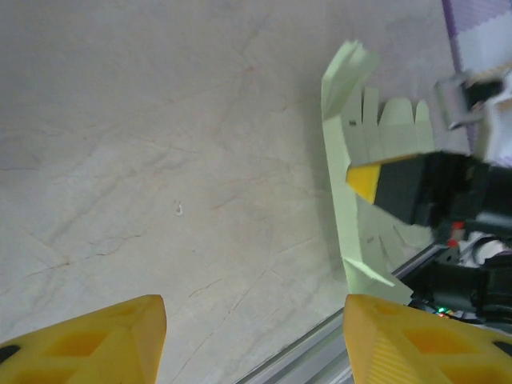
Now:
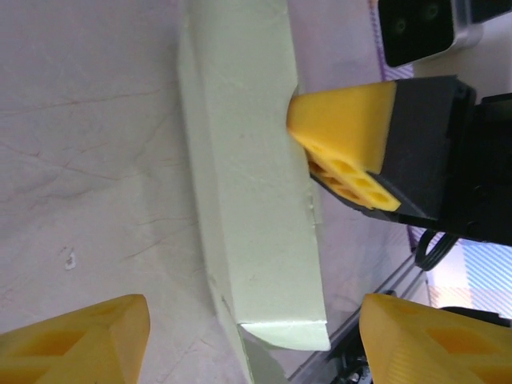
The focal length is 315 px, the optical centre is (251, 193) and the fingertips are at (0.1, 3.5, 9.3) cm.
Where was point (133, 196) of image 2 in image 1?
[214, 164]
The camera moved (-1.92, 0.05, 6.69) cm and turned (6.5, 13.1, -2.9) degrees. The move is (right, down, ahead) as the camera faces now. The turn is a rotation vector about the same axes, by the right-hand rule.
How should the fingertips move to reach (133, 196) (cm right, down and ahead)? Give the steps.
In image 1: (214, 164)
Lens distortion: small
Corrected for the turn = (214, 164) rotated by (-6.5, -13.1, 2.9) degrees = (139, 196)
Shift in x = 139 - 133 = 6 px, too small to triangulate
Depth by eye ~ 20.5 cm
Right of the camera = (x - centre x) * depth / focal length = (133 - 251) * 20.5 / 315 = -7.7 cm
Down from the camera = (y - centre y) * depth / focal length = (196 - 193) * 20.5 / 315 = 0.2 cm
From the fingertips = (right, down, depth) - fingertips = (-7.7, 0.2, 20.5) - (0.1, 3.5, 9.3) = (-7.8, -3.3, 11.2) cm
Would the fingertips close on that exact spot? no
